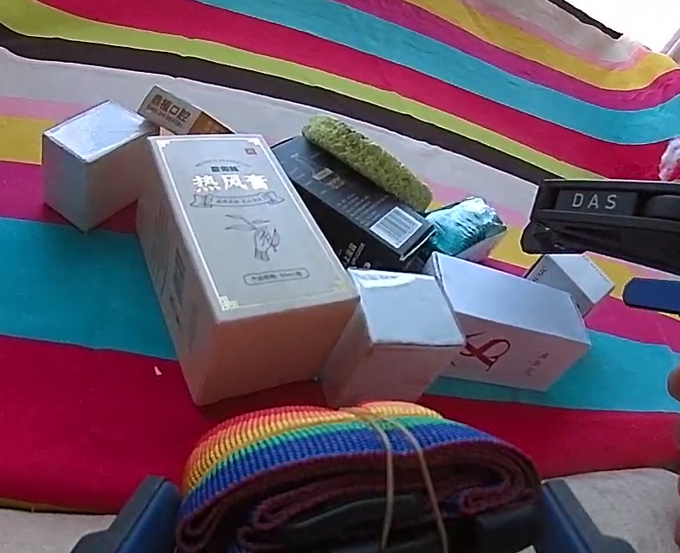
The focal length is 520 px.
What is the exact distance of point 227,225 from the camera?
0.556ft

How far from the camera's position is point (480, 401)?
0.742 ft

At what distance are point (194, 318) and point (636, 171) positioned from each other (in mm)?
580

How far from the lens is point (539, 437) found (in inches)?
8.69

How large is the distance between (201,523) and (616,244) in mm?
170

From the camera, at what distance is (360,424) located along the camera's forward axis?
107 mm

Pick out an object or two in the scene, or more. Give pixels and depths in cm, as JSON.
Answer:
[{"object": "white box", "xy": [517, 324], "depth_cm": 20.9}, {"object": "tall cream box", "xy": [241, 257], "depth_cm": 16.2}, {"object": "black buckle", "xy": [346, 521], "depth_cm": 9.3}]

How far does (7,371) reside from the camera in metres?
0.152

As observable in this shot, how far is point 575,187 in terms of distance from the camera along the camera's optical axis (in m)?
0.188

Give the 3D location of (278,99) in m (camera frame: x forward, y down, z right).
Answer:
(0.361, -0.131, -0.045)

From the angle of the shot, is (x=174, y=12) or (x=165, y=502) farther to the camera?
(x=174, y=12)

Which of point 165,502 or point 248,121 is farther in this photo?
point 248,121

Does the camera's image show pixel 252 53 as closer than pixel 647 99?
Yes

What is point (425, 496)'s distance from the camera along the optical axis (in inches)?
3.91

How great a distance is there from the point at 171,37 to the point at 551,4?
0.528 meters

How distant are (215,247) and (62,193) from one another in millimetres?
96

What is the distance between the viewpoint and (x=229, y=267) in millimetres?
157

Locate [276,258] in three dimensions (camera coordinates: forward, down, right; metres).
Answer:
(0.168, -0.006, -0.021)
